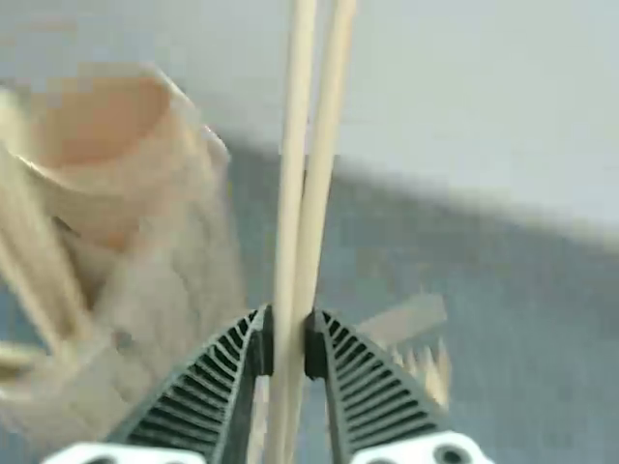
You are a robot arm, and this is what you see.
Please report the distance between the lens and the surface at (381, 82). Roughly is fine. 41 cm.
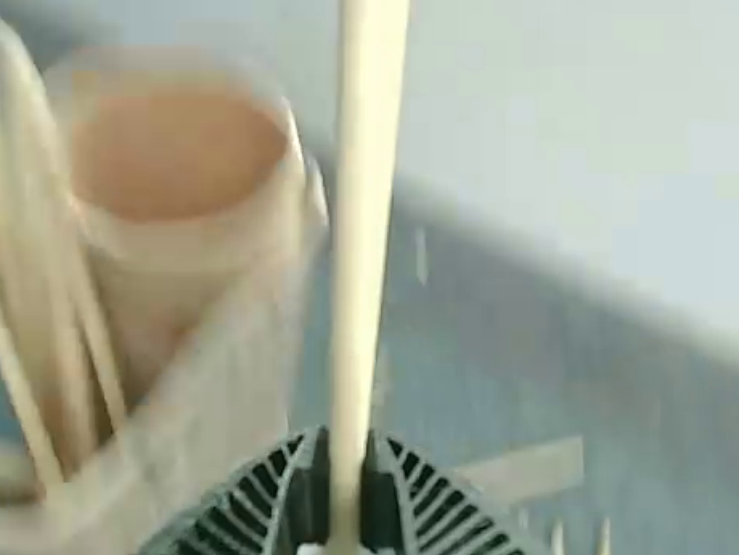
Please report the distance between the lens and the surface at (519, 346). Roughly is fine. 45 cm.
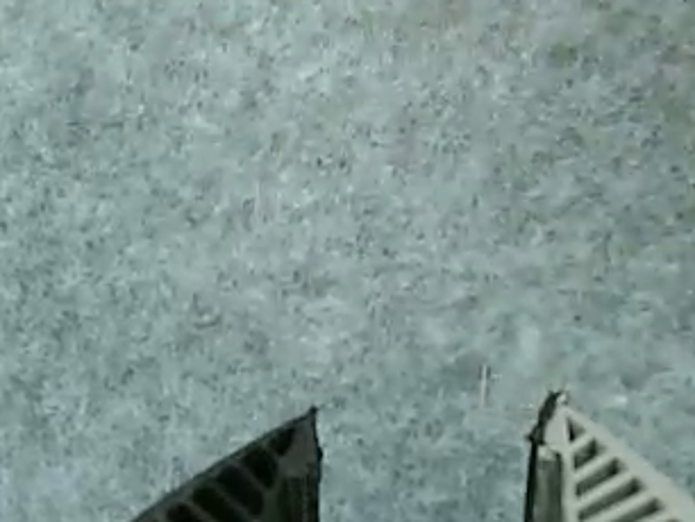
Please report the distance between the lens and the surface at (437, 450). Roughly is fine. 14 cm.
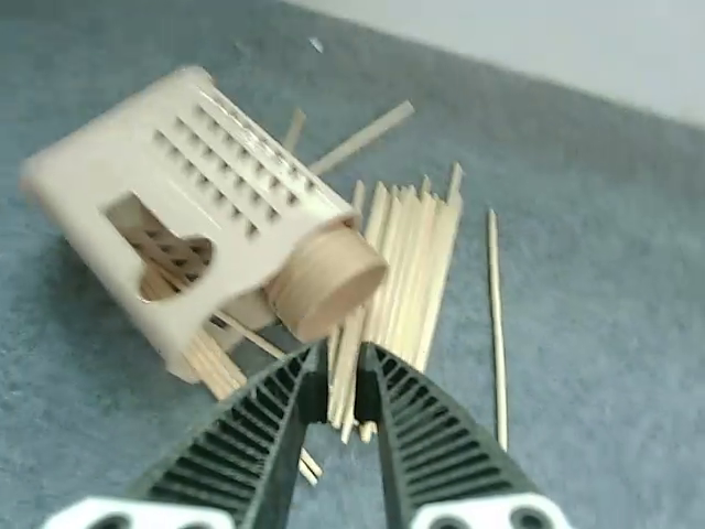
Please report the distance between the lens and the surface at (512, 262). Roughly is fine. 38 cm.
